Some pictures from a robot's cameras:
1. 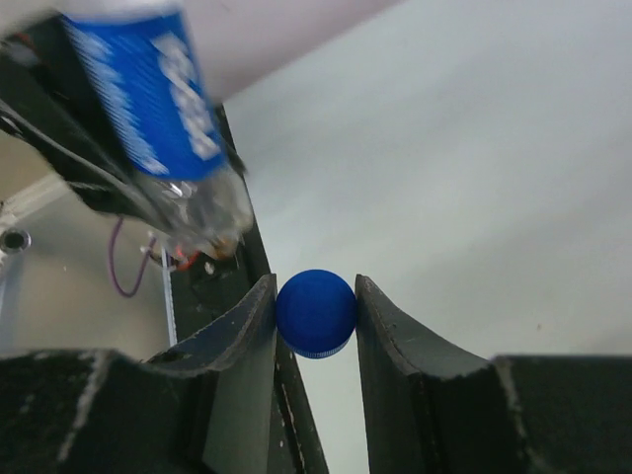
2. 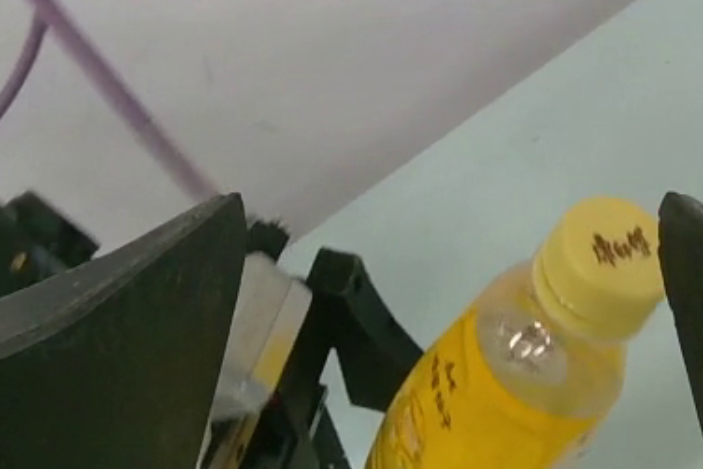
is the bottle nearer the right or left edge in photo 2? Right
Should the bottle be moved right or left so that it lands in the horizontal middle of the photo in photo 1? Right
